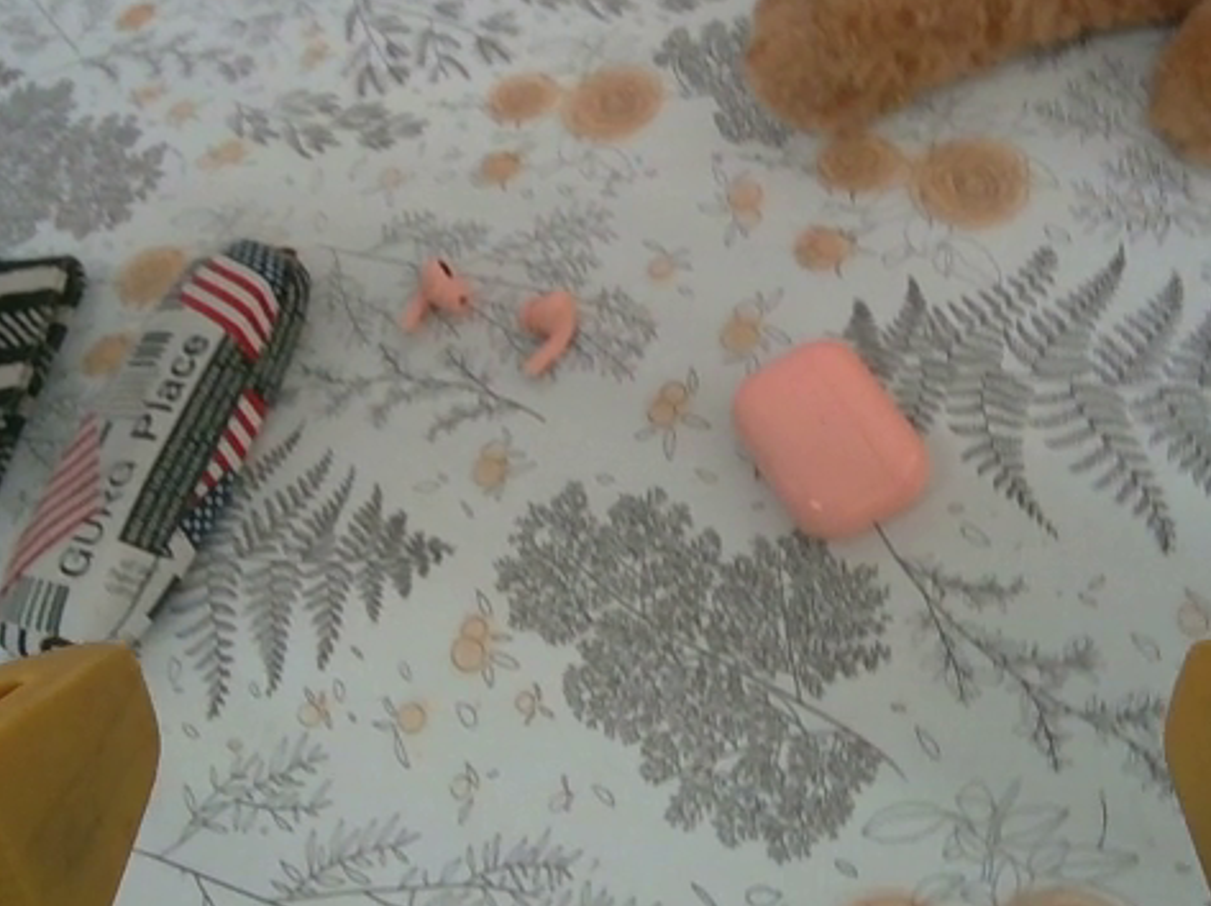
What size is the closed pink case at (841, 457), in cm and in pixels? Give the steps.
Real size ≈ 5.9 cm
Endpoints: (772, 362), (888, 521)
Size in pixels = sqrt((888 - 772)^2 + (521 - 362)^2) = 197 px
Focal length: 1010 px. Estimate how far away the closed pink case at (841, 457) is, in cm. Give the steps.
Distance from the camera = focal length * real size / size in pixels = 1010 * 5.9 / 197 = 30.2 cm
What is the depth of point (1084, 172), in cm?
34.5
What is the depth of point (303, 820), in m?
0.291
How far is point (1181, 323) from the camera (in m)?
0.308
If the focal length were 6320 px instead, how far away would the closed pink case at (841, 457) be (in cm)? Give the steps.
Distance from the camera = focal length * real size / size in pixels = 6320 * 5.9 / 197 = 189.3 cm
